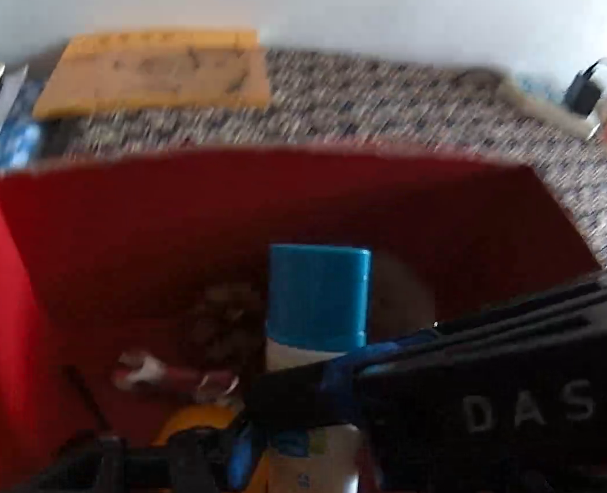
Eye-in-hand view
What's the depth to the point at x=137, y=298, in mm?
231mm

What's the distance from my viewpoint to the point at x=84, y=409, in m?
0.203m

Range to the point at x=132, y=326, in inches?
9.5in

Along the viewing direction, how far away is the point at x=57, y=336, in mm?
221mm

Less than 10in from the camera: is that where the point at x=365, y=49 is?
no

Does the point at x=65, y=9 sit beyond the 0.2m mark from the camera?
yes

